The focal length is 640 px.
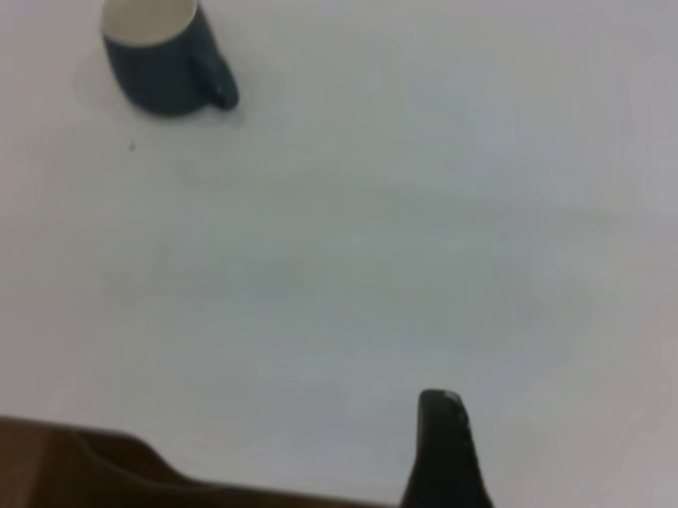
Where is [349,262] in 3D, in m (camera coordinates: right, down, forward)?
(0.013, 0.003, 0.521)

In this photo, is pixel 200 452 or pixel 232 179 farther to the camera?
pixel 232 179

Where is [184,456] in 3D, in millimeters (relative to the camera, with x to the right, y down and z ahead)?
(-105, 139, 458)

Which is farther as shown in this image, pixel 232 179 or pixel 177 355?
pixel 232 179

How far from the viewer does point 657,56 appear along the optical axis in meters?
0.600

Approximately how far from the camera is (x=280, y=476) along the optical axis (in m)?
0.449

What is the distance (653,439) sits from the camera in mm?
451

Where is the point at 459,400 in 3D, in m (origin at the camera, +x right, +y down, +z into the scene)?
(0.091, 0.102, 0.468)

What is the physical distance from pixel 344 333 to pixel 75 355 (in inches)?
8.08

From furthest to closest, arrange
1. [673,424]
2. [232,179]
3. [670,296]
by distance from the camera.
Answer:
[232,179] > [670,296] > [673,424]

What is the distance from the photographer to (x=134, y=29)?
53.1 cm

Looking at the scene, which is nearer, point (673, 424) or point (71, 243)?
point (673, 424)

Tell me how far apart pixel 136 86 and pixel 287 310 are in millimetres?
237

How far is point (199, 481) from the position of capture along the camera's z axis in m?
0.450

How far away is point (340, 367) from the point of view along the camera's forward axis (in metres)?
0.482

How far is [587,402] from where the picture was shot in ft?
1.524

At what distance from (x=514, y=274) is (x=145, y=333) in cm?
29.2

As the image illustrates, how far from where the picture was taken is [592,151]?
558 mm

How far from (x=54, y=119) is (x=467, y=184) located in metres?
0.378

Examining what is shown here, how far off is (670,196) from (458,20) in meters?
0.256

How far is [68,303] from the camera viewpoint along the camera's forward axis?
51.4 centimetres

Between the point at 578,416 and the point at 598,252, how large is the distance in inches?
5.31

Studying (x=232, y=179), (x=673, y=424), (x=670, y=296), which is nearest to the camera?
(x=673, y=424)
